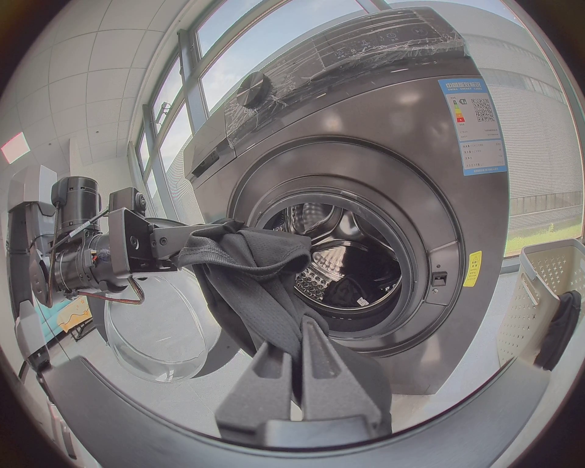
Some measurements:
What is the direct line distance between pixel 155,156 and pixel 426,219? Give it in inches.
Best guess: 120.2 in.

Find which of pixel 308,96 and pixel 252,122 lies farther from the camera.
Probably pixel 252,122.

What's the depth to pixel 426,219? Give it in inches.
Maybe 6.2 in.

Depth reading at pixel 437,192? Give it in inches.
Pixel 437,192 sits about 5.4 in away.

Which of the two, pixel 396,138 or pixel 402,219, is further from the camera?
I think pixel 402,219.

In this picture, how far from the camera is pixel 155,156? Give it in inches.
Looks like 71.3 in.

